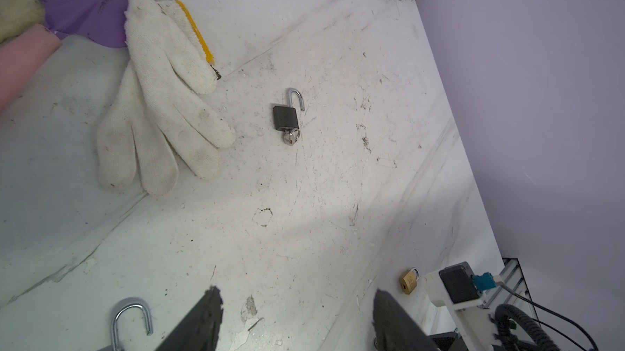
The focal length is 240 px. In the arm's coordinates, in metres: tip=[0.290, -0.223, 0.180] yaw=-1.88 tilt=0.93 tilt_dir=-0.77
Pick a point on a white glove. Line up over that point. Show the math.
White glove: pixel (160, 110)
Going straight down, the gripper lands at: (211, 280)
Offset right in the image ≈ -0.066 m
Offset up in the image ≈ 0.138 m
Image right, in the arm's axes = (cos(yaw), sin(yaw)) = (cos(-1.88), sin(-1.88)) = (-0.304, -0.953)
Image up, in the arm's axes = (-sin(yaw), cos(yaw)) = (0.953, -0.304)
Move = offset right · image right + offset up · image up = -0.066 · (-0.304, -0.953) + 0.138 · (0.953, -0.304) = (0.152, 0.021) m
Goal = tip + move = (0.290, -0.223) + (0.152, 0.021) = (0.442, -0.202) m
Length of the move = √(0.152² + 0.021²) = 0.153 m
Lined up already (within 0.02 m)? 0.153 ≥ 0.02, so no
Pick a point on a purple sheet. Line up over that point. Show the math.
Purple sheet: pixel (79, 12)
Going straight down, the gripper lands at: (211, 280)
Offset right in the image ≈ -0.135 m
Offset up in the image ≈ 0.199 m
Image right, in the arm's axes = (cos(yaw), sin(yaw)) = (cos(-1.88), sin(-1.88)) = (-0.304, -0.953)
Image up, in the arm's axes = (-sin(yaw), cos(yaw)) = (0.953, -0.304)
Move = offset right · image right + offset up · image up = -0.135 · (-0.304, -0.953) + 0.199 · (0.953, -0.304) = (0.231, 0.068) m
Goal = tip + move = (0.290, -0.223) + (0.231, 0.068) = (0.521, -0.155) m
Length of the move = √(0.231² + 0.068²) = 0.241 m
Lined up already (within 0.02 m)? 0.241 ≥ 0.02, so no
